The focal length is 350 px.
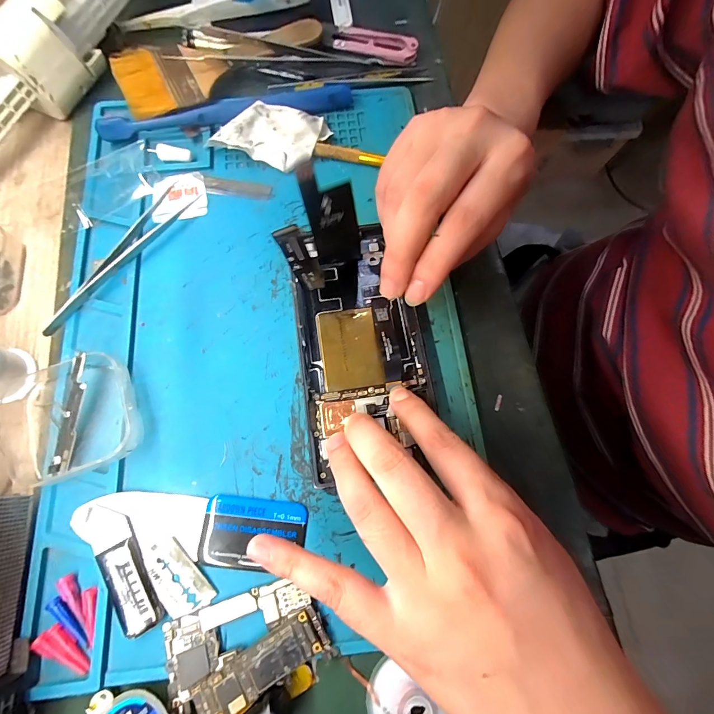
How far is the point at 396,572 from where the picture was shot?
13.8 cm

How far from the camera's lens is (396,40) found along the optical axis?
288 mm

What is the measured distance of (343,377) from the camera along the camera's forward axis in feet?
0.701

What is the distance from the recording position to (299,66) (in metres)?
0.275

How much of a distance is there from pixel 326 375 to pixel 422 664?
14.0cm

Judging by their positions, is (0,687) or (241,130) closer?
(0,687)

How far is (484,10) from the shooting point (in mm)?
697

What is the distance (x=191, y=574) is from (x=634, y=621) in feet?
3.647

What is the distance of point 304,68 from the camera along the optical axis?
276 millimetres

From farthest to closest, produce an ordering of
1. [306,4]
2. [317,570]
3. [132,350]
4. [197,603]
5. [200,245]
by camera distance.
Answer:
[306,4]
[200,245]
[132,350]
[197,603]
[317,570]

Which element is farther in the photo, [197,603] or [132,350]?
[132,350]

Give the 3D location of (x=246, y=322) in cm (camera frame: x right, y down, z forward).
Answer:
(-7.1, -2.2, 22.5)

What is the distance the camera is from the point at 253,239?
24.3 centimetres

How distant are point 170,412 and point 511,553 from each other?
191 mm

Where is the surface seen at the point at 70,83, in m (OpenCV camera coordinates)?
(-0.214, -0.204, 0.260)

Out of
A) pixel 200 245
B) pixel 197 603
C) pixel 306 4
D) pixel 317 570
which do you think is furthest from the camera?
pixel 306 4

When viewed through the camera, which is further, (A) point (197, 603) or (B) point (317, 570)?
(A) point (197, 603)

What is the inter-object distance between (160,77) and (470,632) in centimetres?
39.1

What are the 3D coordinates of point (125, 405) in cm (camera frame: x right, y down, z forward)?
(-13.4, 2.8, 20.2)

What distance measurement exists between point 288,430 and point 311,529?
0.183 ft

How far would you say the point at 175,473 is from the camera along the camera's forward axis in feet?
0.647

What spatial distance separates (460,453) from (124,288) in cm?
23.1

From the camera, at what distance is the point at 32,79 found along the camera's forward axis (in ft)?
0.786
